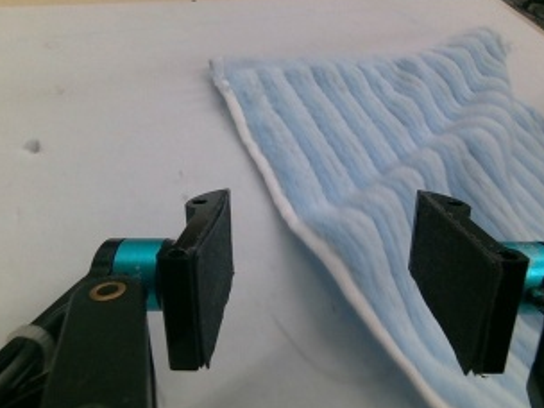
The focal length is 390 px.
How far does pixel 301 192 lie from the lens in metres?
0.172

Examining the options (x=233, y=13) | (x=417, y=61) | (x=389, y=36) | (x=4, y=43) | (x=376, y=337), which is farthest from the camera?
(x=389, y=36)

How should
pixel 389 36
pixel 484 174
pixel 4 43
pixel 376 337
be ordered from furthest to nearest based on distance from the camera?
pixel 389 36 > pixel 484 174 > pixel 4 43 > pixel 376 337

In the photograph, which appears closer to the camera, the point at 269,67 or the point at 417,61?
the point at 269,67

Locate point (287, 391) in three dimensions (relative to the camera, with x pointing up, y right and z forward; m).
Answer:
(-0.058, 0.005, 0.120)

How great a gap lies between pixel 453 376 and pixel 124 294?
0.125 m

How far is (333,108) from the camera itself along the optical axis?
0.708 ft

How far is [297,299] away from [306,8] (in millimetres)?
234

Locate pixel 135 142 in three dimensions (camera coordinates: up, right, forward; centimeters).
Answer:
(2.6, -5.7, 16.2)

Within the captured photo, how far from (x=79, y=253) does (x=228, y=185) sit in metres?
0.062

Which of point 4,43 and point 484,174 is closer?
point 4,43

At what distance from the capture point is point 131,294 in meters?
0.066

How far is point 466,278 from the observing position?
0.254ft

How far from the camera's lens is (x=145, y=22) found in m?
0.216

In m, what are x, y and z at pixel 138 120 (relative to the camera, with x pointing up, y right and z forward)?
(0.036, -0.058, 0.170)

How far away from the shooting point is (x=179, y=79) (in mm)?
195

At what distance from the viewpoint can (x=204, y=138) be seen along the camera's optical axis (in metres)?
0.175

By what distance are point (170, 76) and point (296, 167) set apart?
0.079m

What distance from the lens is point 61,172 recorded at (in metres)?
0.144

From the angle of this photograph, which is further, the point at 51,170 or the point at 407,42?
the point at 407,42

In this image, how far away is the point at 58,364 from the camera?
2.06 inches

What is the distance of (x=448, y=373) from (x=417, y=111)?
155mm
